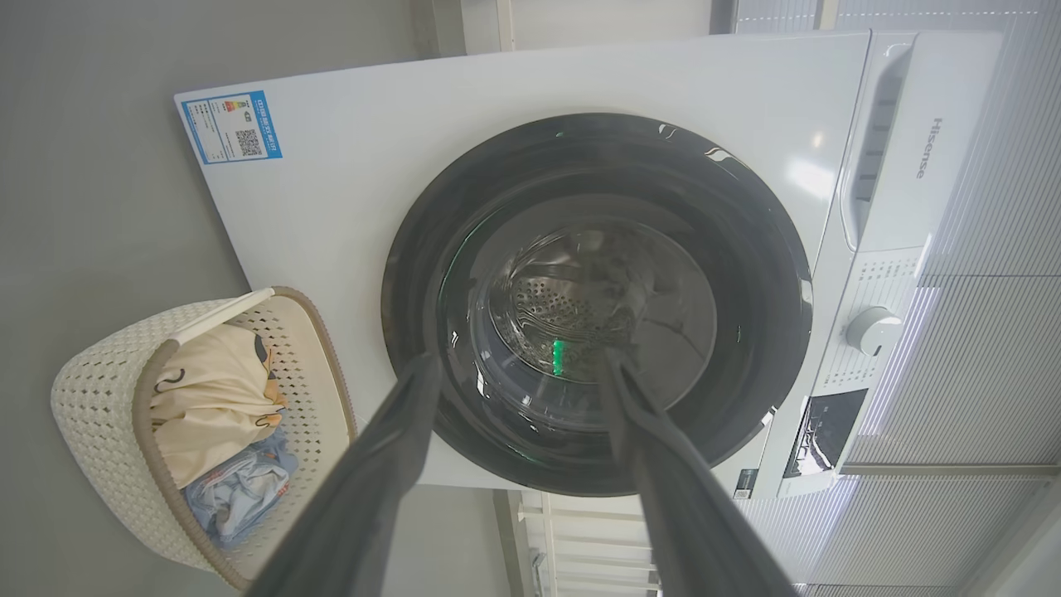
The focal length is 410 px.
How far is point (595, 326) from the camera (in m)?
0.545
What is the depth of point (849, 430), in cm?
55.1
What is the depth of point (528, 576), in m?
2.008
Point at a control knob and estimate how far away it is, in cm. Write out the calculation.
Pixel: (869, 328)
Endpoints: (861, 351), (888, 310)
Size in the image = sqrt((888 - 861)**2 + (351 - 310)**2) = 49 px
Real size ~ 5.3 cm
Depth = focal length * real size / size in the image = 410 * 5.3 / 49 = 44.3 cm
